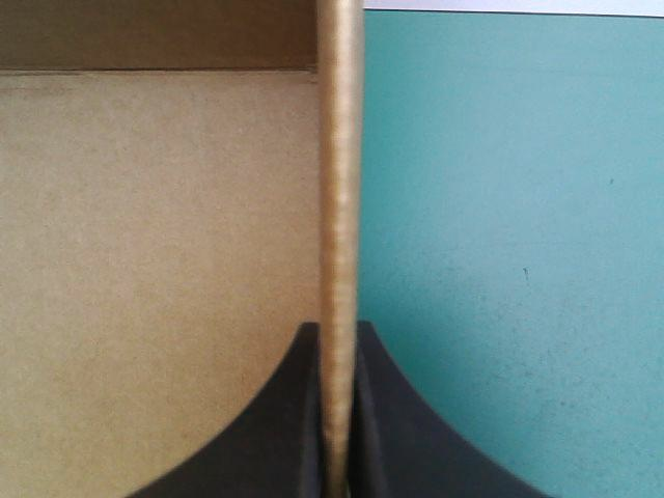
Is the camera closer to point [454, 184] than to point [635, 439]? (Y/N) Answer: N.
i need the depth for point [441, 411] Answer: 34.7 cm.
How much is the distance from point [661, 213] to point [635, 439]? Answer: 14.8 cm.
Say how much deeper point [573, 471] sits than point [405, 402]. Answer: 23.1 cm.
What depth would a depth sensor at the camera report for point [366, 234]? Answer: 40.2 cm.
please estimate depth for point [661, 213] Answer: 34.9 cm.
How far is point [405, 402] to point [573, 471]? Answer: 29.5 cm.
